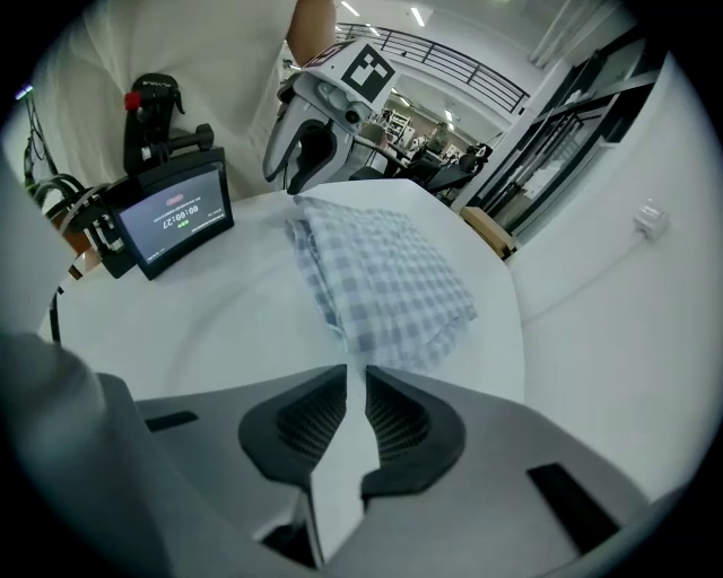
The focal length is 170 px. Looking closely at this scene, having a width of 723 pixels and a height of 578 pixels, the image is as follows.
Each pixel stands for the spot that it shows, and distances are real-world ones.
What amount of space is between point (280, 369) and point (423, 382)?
0.361 feet

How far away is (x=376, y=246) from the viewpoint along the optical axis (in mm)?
255

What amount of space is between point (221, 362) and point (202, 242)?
13.4 cm

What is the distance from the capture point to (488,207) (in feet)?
6.42

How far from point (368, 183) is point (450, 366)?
45.4cm

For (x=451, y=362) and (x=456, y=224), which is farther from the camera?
(x=456, y=224)

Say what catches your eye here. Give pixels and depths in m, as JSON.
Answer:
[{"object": "pants", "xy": [384, 277], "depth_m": 0.223}]

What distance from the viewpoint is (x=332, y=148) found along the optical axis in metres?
0.18

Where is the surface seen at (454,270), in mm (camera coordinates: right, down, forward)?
(204, -30, 331)

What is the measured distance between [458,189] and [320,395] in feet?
14.83

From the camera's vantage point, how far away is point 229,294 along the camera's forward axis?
0.458 feet

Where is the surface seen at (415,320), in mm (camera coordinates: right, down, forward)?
(71, 44, 203)

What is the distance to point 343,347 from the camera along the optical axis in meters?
0.16

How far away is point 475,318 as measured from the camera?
0.27 m

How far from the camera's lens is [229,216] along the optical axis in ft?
0.54

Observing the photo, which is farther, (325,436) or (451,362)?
(451,362)

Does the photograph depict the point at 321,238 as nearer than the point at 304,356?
No

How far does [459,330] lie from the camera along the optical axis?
0.23 metres
